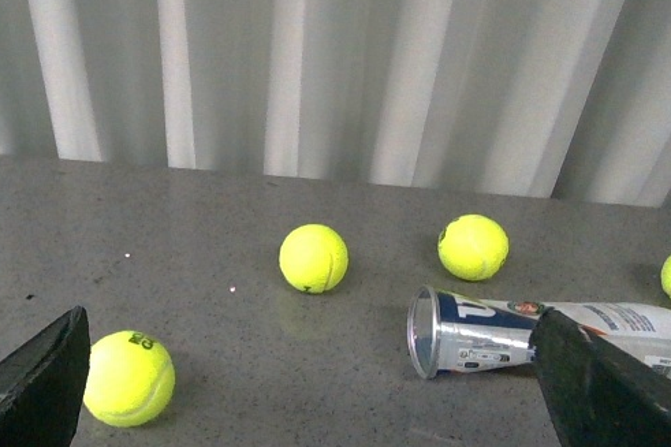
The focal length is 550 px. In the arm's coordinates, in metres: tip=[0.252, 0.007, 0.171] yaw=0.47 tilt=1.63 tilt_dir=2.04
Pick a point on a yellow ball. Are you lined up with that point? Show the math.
Yellow ball: at (129, 386)
Where the gripper would land if lowered straight down: below the picture
Error right in the picture ≈ -0.088 m
Error up in the picture ≈ 0.194 m
Picture right, in the arm's axes = (cos(yaw), sin(yaw)) = (cos(0.47), sin(0.47)) = (0.892, 0.453)
Picture up, in the arm's axes = (-sin(yaw), cos(yaw)) = (-0.453, 0.892)
Move = error right * picture right + error up * picture up = -0.088 * (0.892, 0.453) + 0.194 * (-0.453, 0.892) = (-0.166, 0.133) m
Goal = tip + move = (0.252, 0.007) + (-0.166, 0.133) = (0.086, 0.140) m
Length of the move = sqrt((-0.166)^2 + 0.133^2) = 0.213 m
Lined up (within 0.02 m)? 0.213 >= 0.02, so no
